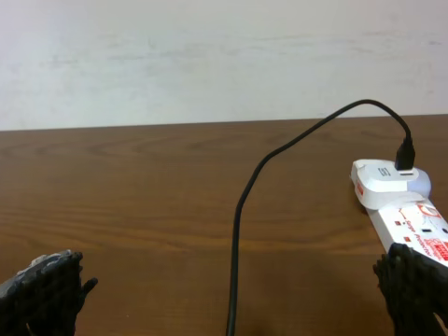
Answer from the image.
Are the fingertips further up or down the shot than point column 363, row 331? up
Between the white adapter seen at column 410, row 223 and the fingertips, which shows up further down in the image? the fingertips
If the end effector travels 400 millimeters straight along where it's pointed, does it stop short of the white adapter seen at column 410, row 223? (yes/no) no
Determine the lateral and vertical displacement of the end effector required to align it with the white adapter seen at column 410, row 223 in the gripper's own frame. right 181 millimeters; down 102 millimeters
